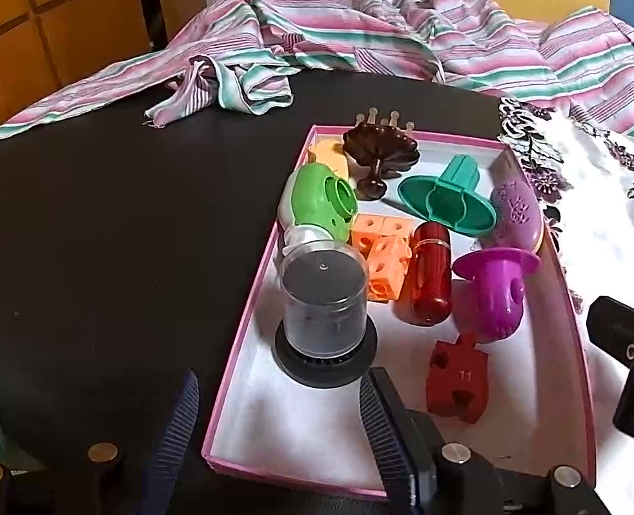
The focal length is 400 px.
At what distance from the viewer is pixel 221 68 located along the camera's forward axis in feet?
1.38

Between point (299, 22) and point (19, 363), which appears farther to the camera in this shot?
point (299, 22)

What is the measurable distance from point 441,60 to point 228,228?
0.54m

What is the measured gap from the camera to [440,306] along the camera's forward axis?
220 mm

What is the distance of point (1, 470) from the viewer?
0.183 ft

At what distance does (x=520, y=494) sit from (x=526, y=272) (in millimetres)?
175

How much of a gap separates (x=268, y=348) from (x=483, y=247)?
171 millimetres

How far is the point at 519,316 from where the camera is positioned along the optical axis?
208 millimetres

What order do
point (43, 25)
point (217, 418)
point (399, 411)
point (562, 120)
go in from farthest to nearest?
point (43, 25) → point (562, 120) → point (217, 418) → point (399, 411)

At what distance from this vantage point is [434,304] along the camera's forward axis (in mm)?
220

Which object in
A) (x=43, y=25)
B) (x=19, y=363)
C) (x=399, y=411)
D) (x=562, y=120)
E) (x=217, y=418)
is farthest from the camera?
(x=43, y=25)

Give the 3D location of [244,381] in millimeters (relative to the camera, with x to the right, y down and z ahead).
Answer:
(-39, 68, 207)

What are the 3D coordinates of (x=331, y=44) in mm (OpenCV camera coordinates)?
(26, -298, 502)

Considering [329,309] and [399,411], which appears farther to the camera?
[329,309]

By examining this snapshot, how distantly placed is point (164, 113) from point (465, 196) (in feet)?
1.15

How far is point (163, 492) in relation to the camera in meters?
0.07

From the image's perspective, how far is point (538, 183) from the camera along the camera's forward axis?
1.093 ft

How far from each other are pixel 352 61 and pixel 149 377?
479 millimetres

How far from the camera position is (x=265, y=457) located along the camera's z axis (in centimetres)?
18.1

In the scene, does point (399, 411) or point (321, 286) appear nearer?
point (399, 411)

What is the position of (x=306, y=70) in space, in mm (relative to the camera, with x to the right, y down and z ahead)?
(-10, -268, 525)

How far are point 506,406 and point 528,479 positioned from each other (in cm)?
13.8

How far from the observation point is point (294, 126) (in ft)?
1.35
